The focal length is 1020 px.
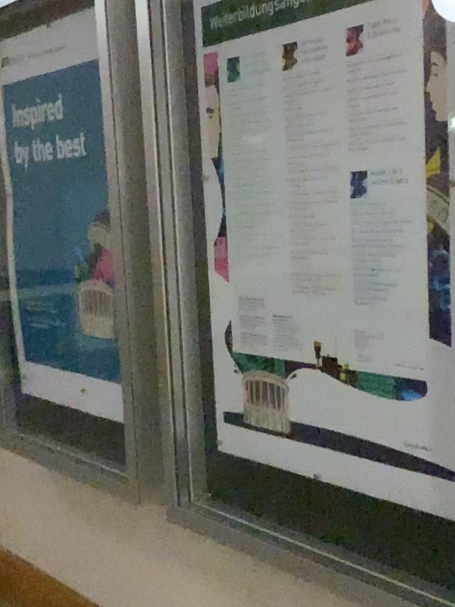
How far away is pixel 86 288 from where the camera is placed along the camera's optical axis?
2890 mm

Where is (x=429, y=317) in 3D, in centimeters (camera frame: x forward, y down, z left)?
(191, 3, -38)

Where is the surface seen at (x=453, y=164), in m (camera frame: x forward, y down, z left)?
(1.70, -0.23, -0.38)

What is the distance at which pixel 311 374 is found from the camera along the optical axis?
223 centimetres

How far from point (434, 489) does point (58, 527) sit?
1975mm

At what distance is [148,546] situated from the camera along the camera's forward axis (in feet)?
10.1

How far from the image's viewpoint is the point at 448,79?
1730 millimetres

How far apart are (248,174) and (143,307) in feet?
1.71

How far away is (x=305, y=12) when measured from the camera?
213cm

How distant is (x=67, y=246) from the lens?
317 cm

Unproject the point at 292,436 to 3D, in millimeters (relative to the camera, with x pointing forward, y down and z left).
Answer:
(2293, 301, -145)

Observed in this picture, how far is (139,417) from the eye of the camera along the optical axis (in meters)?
2.70

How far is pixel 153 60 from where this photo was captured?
8.48ft

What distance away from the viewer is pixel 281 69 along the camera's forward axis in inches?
86.9
